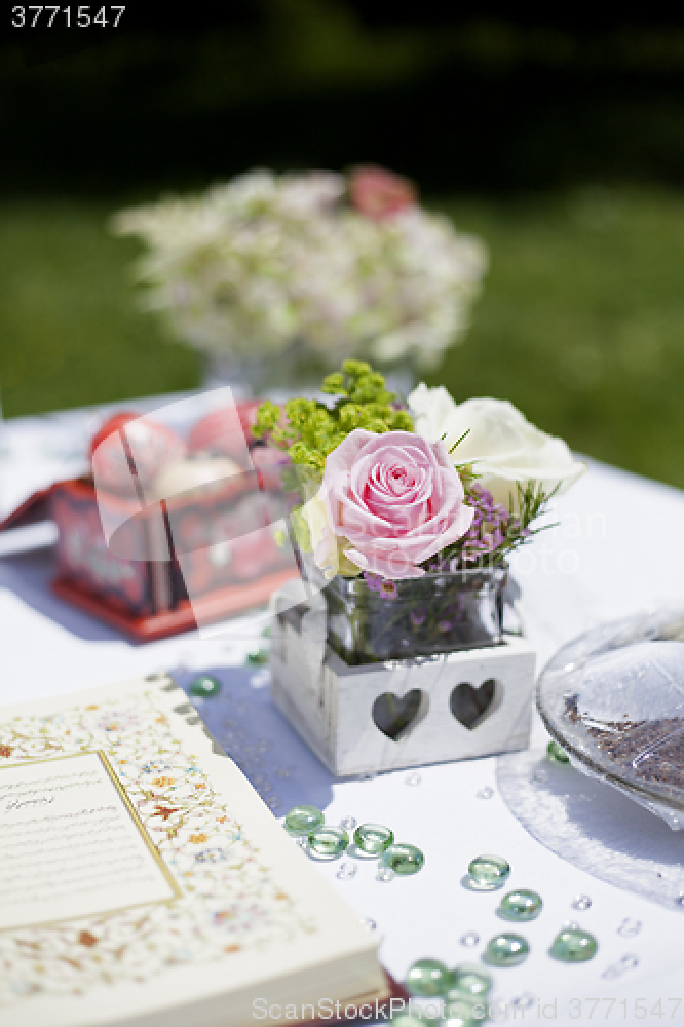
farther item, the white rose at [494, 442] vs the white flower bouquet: The white flower bouquet.
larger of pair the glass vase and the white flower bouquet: The white flower bouquet.
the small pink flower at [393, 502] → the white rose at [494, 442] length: 7.1 cm.
